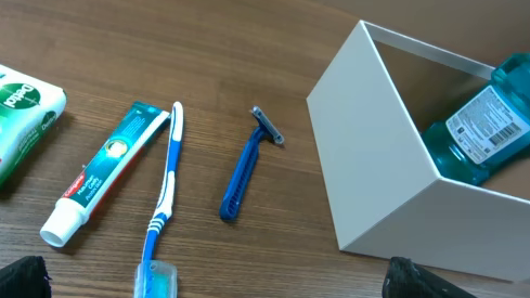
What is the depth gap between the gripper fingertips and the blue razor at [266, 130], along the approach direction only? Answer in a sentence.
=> The along-axis distance from the fingertips to the blue razor at [266, 130] works out to 23.3 cm.
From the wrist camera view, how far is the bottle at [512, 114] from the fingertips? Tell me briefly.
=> Distance from the fingertips to the bottle at [512, 114]: 35.5 cm.
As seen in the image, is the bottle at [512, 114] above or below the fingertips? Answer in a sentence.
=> The bottle at [512, 114] appears above the fingertips in the image.
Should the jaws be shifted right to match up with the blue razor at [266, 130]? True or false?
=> True
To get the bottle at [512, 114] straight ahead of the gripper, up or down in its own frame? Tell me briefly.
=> Shift down.
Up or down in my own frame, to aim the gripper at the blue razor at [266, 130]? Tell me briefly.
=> Go down.
